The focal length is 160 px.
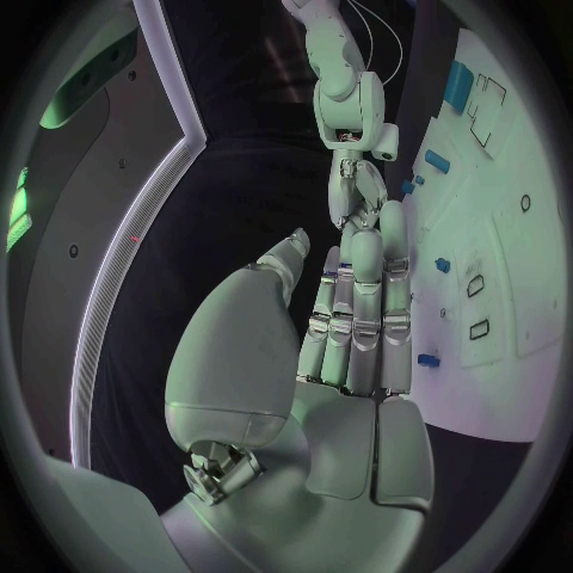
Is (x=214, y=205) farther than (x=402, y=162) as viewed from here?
Yes

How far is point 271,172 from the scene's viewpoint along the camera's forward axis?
3.064 ft

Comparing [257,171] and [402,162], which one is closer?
[402,162]

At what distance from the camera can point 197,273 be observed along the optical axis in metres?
0.79

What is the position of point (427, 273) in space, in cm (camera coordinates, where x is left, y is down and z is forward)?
(-22.4, -1.7, 19.9)

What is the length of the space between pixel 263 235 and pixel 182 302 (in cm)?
52.5

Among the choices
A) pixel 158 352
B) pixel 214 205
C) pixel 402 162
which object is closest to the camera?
pixel 402 162

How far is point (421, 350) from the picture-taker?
0.584 ft

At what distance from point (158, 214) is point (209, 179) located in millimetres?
514

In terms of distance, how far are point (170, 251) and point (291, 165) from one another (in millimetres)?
913

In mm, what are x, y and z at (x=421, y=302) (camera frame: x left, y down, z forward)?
(-214, 20, 204)

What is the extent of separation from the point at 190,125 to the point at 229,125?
0.41 metres

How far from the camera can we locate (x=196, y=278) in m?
0.78

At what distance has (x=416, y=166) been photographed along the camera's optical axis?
234mm

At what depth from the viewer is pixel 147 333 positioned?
2.388ft

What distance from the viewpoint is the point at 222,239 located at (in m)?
0.83

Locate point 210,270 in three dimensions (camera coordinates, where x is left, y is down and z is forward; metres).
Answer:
(0.407, -0.071, 0.782)

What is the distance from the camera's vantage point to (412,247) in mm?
269

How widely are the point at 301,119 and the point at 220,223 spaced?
0.89 metres

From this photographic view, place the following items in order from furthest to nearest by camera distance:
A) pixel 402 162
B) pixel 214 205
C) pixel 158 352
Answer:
pixel 214 205 > pixel 158 352 > pixel 402 162

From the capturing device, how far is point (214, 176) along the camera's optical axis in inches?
40.62

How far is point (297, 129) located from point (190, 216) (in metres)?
0.96
